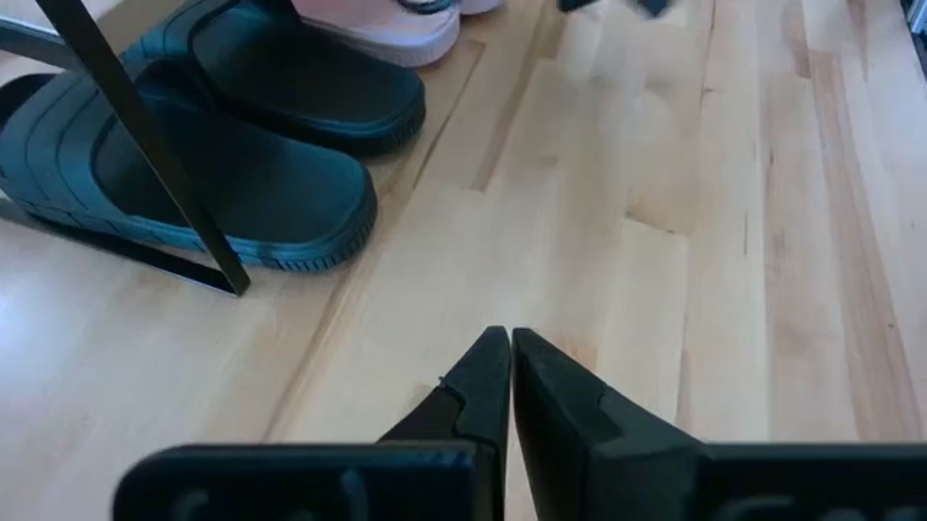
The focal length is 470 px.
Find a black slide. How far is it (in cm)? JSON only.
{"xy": [297, 84], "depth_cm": 29.8}
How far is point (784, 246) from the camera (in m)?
0.29
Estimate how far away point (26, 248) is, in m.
0.26
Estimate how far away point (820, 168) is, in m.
0.33
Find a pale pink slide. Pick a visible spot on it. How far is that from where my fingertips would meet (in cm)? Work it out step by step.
Where the fingertips would meet: pixel (511, 346), depth ≈ 11.0 cm
Pale pink slide: pixel (407, 38), depth ≈ 33.7 cm
Ahead = object depth - fingertip depth = 33.7 - 11.0 = 22.7 cm
Right of the fingertips ≈ -5.3 cm
Down from the fingertips ≈ -18.3 cm
Total distance = √(ahead² + right² + down²) = √(22.7² + (-5.3)² + (-18.3)²) = 29.6 cm
